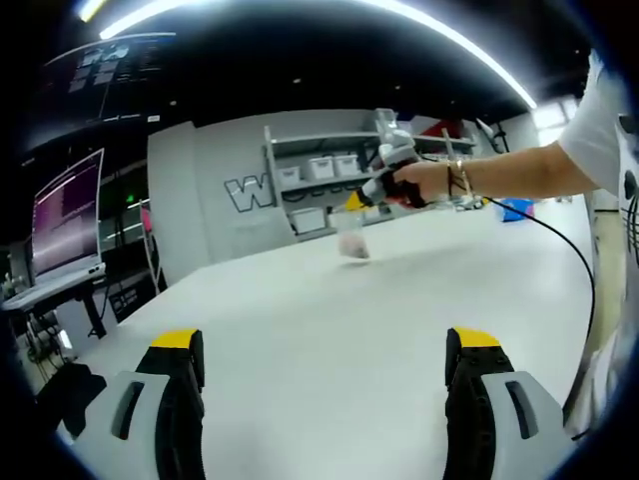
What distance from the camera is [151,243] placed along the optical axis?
78.88 inches

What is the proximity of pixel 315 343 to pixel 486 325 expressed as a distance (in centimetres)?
17.0

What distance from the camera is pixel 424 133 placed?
3.69 m

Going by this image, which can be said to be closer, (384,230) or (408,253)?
(408,253)

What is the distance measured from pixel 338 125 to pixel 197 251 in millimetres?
2927

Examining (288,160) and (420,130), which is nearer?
(288,160)

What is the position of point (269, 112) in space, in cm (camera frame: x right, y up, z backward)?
(-85.5, 200.4, -281.3)

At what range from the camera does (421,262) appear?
371 millimetres

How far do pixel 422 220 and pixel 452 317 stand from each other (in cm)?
93.7

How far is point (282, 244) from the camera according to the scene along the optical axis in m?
1.47

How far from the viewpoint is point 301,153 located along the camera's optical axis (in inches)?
110.62

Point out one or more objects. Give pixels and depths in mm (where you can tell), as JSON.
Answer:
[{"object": "small clear resealable bag", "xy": [352, 238]}, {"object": "white table", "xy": [319, 300], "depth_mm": 309}, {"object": "black cable", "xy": [572, 244]}, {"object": "lit monitor", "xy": [65, 215]}]

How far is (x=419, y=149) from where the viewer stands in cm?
331.4

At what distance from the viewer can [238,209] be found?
106.50 inches

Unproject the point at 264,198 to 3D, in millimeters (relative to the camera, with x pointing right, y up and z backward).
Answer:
(-833, 581, -2846)

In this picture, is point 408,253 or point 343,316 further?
point 408,253

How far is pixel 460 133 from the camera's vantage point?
3.67 metres

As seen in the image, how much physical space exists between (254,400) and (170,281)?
280.6 centimetres
